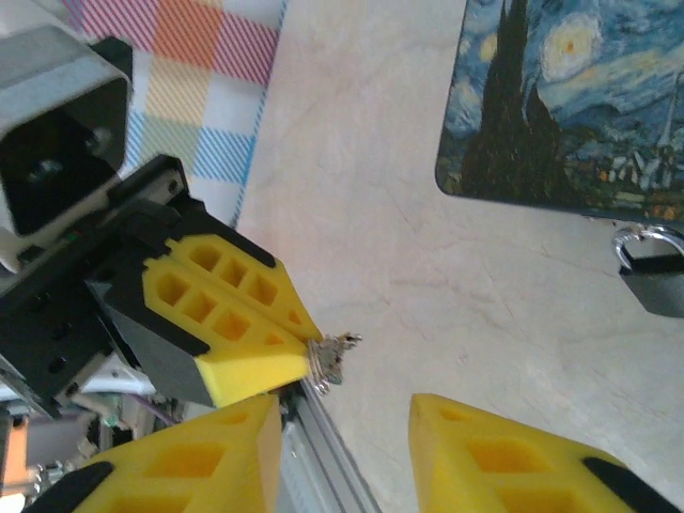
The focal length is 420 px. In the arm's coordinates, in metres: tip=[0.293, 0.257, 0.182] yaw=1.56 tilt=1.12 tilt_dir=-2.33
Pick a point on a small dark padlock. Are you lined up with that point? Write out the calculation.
Small dark padlock: pixel (654, 278)
Going straight down, the gripper lands at: (668, 375)
Error right in the picture ≈ 0.012 m (measured parallel to the ground, though from here the point appears left of the landing spot)
Error up in the picture ≈ 0.040 m
Picture right, in the arm's axes = (cos(yaw), sin(yaw)) = (cos(1.56), sin(1.56)) = (0.011, 1.000)
Picture up, in the arm's axes = (-sin(yaw), cos(yaw)) = (-1.000, 0.011)
Move = error right · picture right + error up · picture up = 0.012 · (0.011, 1.000) + 0.040 · (-1.000, 0.011) = (-0.040, 0.012) m
New position = tip + move = (0.293, 0.257) + (-0.040, 0.012) = (0.253, 0.269) m
Distance to move = √((-0.040)² + 0.012²) = 0.042 m
Lined up (within 0.02 m)? 0.042 ≥ 0.02, so no
